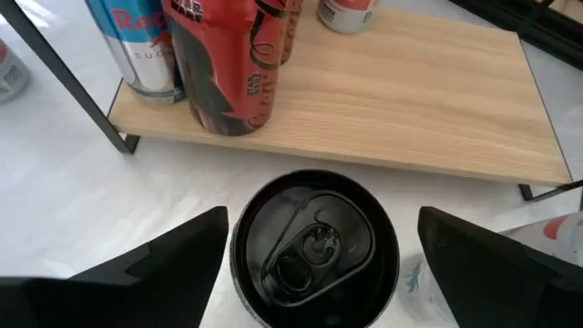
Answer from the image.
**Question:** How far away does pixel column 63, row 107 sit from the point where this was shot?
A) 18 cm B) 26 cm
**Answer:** B)

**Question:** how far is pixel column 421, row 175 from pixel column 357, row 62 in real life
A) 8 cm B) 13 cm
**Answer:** B)

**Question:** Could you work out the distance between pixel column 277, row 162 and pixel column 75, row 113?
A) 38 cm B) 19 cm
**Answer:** B)

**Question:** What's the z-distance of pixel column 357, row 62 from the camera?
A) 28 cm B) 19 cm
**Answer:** A)

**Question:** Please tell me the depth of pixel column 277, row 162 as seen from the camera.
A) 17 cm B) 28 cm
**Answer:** B)

